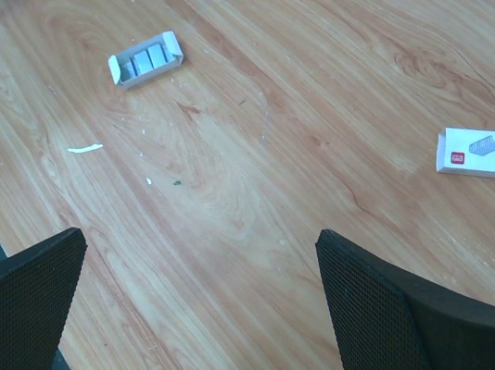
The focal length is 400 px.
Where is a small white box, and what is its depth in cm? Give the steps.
Location: (489, 154)
Edges: (484, 176), (487, 131)
Size in the image = √((487 − 484)² + (176 − 131)²) = 45 px
Real size ≈ 3.2 cm
Depth = focal length × real size / size in the image = 400 × 3.2 / 45 = 28.4 cm
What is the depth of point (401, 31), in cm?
32.8
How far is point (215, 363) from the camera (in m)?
0.284
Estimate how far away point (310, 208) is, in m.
0.302
